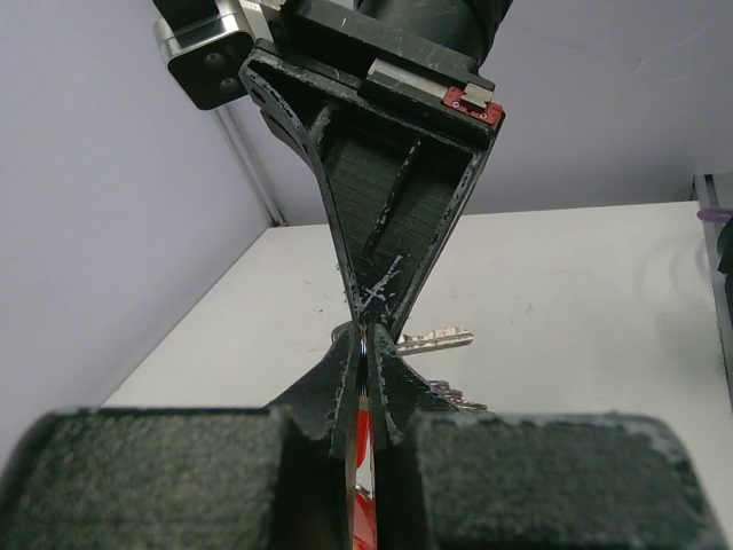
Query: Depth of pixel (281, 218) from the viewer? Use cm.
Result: 94.3 centimetres
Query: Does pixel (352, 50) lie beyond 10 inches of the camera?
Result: No
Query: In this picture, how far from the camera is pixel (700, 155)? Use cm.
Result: 56.0 centimetres
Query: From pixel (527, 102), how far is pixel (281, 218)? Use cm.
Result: 53.4 centimetres
